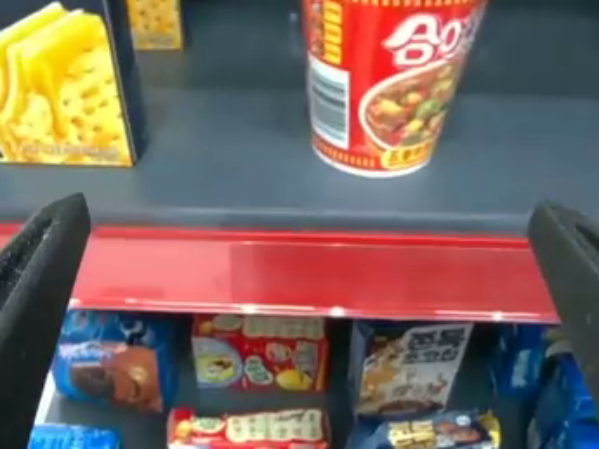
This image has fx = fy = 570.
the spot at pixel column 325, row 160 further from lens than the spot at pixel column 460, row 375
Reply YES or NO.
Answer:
NO
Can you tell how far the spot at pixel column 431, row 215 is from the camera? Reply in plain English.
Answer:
I'd say 240 millimetres.
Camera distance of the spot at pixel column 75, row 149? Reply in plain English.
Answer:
257 millimetres or so.
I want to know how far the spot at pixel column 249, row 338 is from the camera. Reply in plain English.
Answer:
Roughly 553 millimetres from the viewpoint.
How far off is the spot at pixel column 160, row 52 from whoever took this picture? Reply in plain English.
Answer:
About 364 millimetres.
